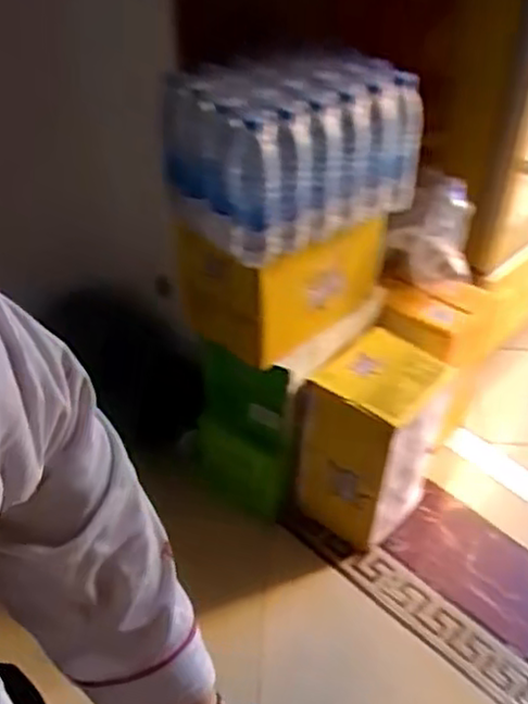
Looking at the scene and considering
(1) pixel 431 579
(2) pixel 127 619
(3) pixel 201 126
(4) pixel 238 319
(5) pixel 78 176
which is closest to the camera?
(2) pixel 127 619

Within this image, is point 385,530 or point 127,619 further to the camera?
point 385,530

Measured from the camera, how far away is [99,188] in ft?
5.878

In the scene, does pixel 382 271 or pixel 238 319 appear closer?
pixel 238 319

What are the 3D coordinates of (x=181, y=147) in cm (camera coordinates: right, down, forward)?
(-12.1, -31.1, 130.1)

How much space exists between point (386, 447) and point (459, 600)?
400 millimetres

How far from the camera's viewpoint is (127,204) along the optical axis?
1777 mm

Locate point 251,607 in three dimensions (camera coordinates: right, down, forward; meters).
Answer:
(-0.027, 0.546, 1.535)

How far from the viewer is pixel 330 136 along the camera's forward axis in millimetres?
1243

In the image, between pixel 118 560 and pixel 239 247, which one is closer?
pixel 118 560

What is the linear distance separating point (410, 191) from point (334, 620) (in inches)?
34.15

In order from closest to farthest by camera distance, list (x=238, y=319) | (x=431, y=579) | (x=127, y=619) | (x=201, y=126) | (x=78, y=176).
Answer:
(x=127, y=619) → (x=201, y=126) → (x=238, y=319) → (x=431, y=579) → (x=78, y=176)

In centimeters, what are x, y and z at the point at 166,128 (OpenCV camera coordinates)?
(-14.7, -34.5, 133.3)

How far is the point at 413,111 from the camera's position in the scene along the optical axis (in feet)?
4.361

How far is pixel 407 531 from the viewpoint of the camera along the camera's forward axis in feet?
5.357

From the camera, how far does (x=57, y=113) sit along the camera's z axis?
1714 mm

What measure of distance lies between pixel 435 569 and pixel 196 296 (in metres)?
0.763

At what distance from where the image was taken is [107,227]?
72.45 inches

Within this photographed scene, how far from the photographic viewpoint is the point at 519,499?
5.749 ft

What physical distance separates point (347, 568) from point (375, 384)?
42.9cm

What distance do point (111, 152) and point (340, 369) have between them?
67.2 cm

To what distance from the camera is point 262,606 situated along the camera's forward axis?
60.99 inches

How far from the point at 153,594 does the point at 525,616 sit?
1.301 meters
